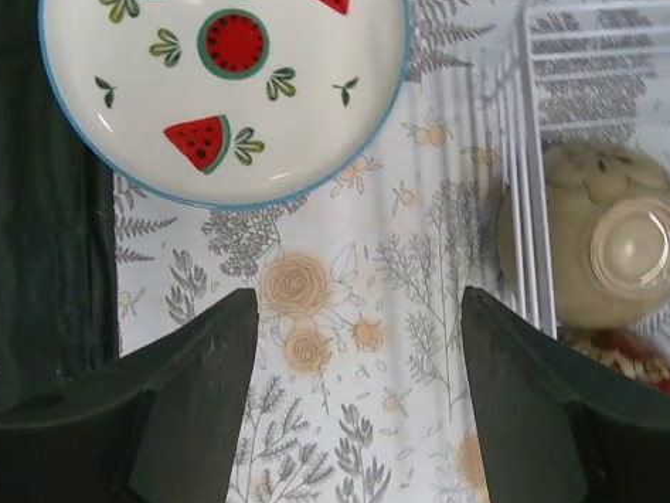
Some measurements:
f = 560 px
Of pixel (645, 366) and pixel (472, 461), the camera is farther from pixel (472, 461).
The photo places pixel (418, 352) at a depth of 35.6 cm.
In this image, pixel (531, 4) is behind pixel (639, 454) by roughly 28.1 cm.
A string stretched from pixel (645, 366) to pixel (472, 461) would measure 13.0 cm.
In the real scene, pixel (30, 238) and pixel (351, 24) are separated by 23.2 cm, point to point.
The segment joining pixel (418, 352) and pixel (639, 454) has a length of 30.8 cm.
